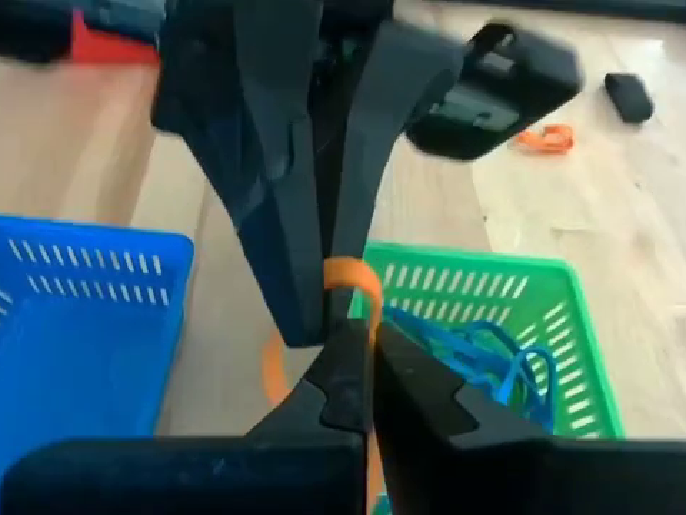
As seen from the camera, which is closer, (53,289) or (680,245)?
(53,289)

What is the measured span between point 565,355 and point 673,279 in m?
0.15

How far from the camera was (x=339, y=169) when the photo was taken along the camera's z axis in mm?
114

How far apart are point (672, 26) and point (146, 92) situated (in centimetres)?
56.2

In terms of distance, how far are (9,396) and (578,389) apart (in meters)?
0.27

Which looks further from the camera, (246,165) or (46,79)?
(46,79)

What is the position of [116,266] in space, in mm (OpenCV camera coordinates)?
(-114, 5, 228)

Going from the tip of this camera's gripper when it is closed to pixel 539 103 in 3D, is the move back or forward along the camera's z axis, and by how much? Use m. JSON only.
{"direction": "forward", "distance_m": 0.044}

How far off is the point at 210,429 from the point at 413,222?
0.18 meters

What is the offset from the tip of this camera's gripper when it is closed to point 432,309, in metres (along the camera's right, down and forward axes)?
(0.043, 0.010, 0.150)

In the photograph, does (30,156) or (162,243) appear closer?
(162,243)

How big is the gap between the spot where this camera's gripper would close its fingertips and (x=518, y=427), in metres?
0.05

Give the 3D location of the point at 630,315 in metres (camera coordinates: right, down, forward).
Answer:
(0.179, 0.036, 0.295)

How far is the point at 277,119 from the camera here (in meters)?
0.11

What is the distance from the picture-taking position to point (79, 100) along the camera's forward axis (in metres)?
0.35

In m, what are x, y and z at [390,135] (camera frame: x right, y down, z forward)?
(0.012, -0.031, 0.120)

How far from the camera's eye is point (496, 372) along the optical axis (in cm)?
23.0

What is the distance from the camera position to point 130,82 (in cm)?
36.5

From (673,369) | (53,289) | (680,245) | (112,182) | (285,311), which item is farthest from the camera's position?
(680,245)

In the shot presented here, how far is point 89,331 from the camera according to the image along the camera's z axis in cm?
24.2

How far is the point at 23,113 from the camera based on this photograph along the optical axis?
0.33 meters

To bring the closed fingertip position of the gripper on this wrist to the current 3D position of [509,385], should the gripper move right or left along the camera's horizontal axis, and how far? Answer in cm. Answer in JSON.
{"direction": "right", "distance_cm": 7.2}

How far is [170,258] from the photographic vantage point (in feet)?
0.72

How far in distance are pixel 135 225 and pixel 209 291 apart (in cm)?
6.9

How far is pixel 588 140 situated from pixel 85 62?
1.379 feet

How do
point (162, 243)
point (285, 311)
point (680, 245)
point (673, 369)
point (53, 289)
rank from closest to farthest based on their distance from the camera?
1. point (285, 311)
2. point (162, 243)
3. point (53, 289)
4. point (673, 369)
5. point (680, 245)

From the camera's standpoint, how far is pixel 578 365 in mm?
216
